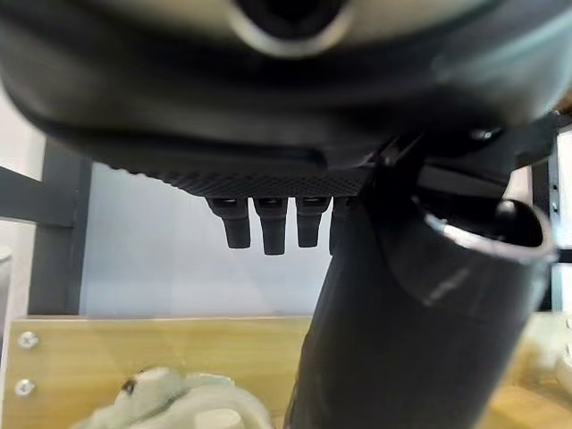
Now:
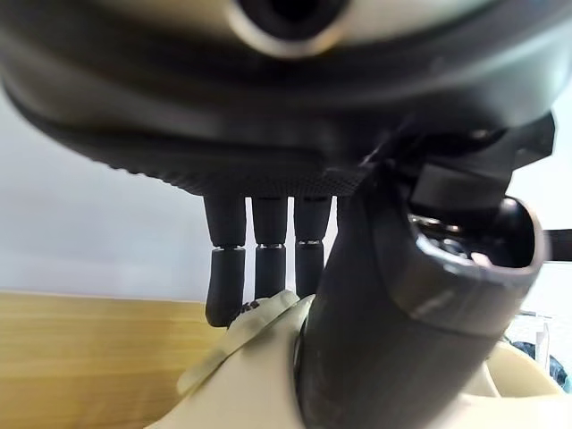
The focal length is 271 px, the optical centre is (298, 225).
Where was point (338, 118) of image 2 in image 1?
on the gripper
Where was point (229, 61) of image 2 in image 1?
on the gripper
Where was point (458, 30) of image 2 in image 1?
on the gripper
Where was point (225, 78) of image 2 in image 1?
on the gripper
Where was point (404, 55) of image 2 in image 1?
on the gripper
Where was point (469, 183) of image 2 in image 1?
on the gripper
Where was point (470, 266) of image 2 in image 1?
moved
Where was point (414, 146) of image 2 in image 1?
on the gripper
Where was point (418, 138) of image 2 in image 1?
on the gripper
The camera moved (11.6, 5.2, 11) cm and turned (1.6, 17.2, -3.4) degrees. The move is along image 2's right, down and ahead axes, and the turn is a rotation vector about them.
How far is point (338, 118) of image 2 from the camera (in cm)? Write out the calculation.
Match in image 1: it moves with the camera, so can't triangulate
Estimated depth ≈ 5.0 cm
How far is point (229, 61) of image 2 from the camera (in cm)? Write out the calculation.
Match in image 1: it moves with the camera, so can't triangulate
Estimated depth ≈ 4.5 cm
